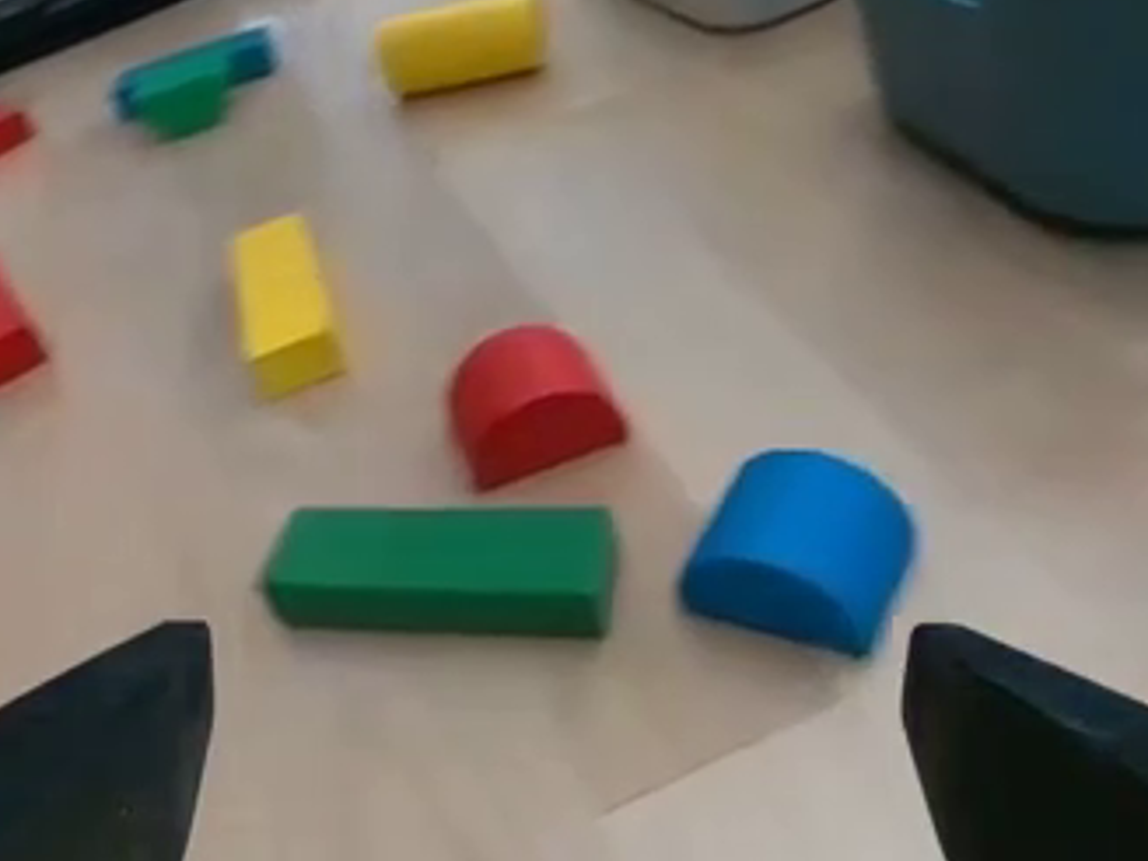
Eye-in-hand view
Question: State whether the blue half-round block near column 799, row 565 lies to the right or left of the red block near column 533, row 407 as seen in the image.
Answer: right

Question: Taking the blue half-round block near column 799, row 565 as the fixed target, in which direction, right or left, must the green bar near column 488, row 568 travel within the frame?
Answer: right

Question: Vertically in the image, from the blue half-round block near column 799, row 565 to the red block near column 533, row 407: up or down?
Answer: up

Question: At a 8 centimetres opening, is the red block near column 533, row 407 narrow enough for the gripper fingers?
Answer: Yes.

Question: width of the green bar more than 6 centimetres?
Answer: No.

